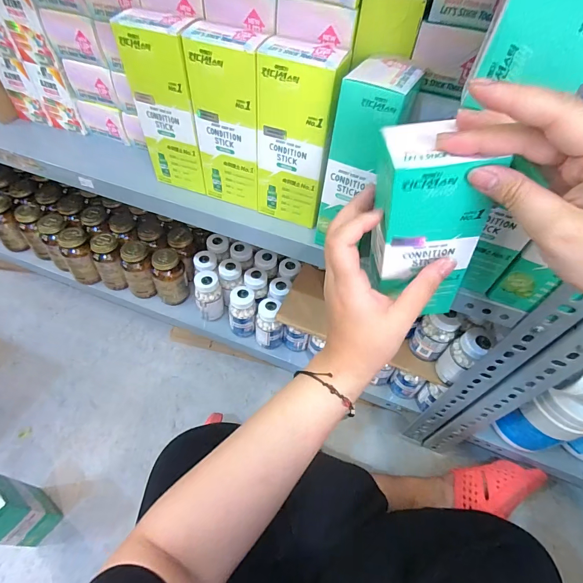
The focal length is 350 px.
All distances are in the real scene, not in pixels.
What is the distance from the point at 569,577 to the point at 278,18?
88.7 centimetres

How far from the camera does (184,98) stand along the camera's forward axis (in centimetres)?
35.3

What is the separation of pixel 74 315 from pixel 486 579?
0.886 metres

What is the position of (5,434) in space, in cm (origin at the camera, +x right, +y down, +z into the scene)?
(-52.6, 26.3, 64.7)

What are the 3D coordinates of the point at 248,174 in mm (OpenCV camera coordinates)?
(-48, -131, 394)

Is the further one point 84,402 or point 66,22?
point 84,402

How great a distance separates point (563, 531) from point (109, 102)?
0.977 m

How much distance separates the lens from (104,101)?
0.459m

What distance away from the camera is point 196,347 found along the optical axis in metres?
0.779

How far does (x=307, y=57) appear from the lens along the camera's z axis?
29.2 centimetres

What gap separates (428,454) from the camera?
66.6 cm

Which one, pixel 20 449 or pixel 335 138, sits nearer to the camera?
pixel 335 138

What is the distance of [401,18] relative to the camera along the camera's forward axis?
300mm

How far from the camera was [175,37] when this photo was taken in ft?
1.014

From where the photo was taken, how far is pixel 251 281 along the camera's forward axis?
0.636m

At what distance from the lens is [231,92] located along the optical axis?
32.9cm

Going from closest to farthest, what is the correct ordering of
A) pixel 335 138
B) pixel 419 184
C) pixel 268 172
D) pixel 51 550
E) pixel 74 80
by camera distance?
1. pixel 419 184
2. pixel 335 138
3. pixel 268 172
4. pixel 74 80
5. pixel 51 550

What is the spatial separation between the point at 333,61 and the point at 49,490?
768mm

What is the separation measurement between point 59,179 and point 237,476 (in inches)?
18.03

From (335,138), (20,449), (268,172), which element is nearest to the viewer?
(335,138)

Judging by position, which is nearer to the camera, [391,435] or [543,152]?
[543,152]

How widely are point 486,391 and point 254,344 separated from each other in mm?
386

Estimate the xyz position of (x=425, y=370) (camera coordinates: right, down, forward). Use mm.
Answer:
(209, 123, 548)
